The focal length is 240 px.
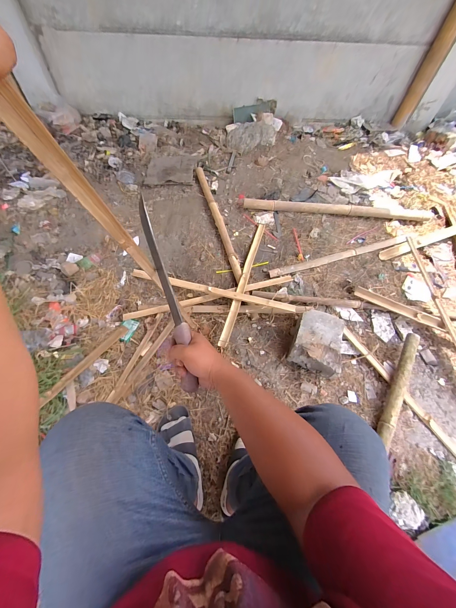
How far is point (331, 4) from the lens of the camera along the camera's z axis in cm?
119.5

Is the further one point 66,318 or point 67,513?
point 66,318

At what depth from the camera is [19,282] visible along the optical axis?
94.8cm

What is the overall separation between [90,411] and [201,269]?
0.74 metres

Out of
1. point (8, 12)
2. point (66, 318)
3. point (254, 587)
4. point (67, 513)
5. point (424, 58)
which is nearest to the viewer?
point (254, 587)

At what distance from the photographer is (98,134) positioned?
1.50 metres

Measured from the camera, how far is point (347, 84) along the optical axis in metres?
1.48

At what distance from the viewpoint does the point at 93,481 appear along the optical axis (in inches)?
13.70

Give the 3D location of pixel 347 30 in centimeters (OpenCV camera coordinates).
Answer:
(63.3, -144.1, 128.5)

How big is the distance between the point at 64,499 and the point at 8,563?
0.24 m

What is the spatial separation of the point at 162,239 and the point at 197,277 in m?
0.27

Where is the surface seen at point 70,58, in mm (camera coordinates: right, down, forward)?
(-875, -1365, 1356)

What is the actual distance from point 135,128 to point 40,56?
0.52 m

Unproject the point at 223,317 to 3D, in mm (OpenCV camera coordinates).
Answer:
(-19, 54, 951)

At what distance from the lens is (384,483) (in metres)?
0.37

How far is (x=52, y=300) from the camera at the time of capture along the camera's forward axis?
3.006 ft

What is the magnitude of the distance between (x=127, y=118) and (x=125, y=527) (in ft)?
6.56

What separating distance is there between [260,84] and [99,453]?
1922mm

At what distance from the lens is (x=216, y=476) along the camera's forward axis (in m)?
0.69

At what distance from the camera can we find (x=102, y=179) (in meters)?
1.29

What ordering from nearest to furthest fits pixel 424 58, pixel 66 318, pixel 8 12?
pixel 66 318 → pixel 8 12 → pixel 424 58

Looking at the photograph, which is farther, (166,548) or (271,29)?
(271,29)
